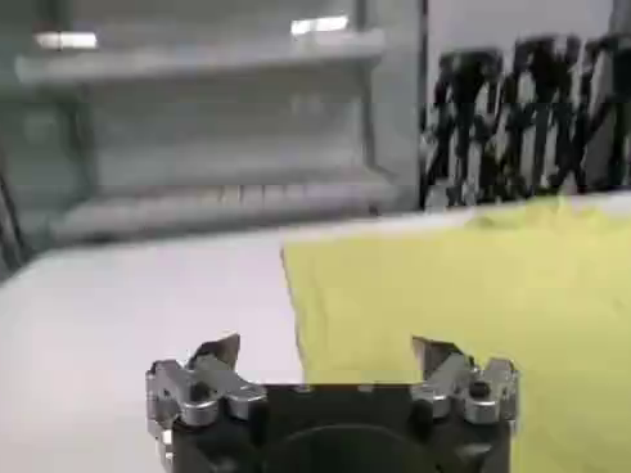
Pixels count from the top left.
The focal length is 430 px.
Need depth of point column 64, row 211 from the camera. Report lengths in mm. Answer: 1124 millimetres.
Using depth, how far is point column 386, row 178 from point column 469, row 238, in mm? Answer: Best guess: 673 millimetres.
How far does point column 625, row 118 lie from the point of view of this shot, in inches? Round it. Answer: 52 inches, roughly.
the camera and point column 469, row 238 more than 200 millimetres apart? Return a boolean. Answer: true
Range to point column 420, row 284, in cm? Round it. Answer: The depth is 46 centimetres.
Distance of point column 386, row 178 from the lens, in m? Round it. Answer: It's about 1.22 metres away.
